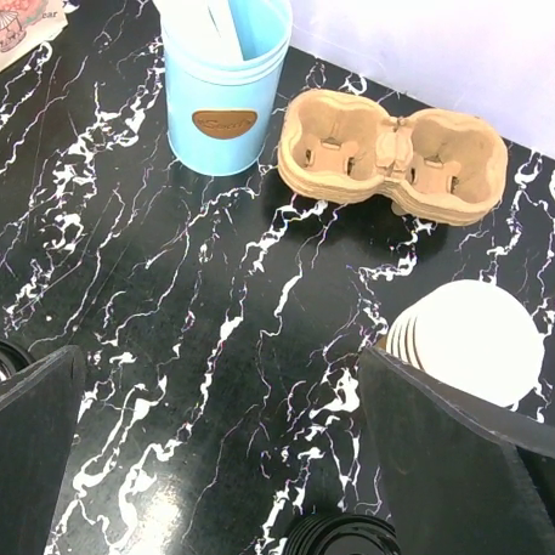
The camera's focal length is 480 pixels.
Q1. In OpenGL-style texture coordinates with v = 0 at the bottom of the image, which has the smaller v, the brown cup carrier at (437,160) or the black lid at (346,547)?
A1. the black lid

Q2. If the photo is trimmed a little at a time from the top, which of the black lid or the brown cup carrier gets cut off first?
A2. the brown cup carrier

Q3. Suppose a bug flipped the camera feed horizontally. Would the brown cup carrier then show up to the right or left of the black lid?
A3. left

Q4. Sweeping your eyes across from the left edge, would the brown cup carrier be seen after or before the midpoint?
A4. after

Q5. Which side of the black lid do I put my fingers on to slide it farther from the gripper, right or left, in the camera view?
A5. left

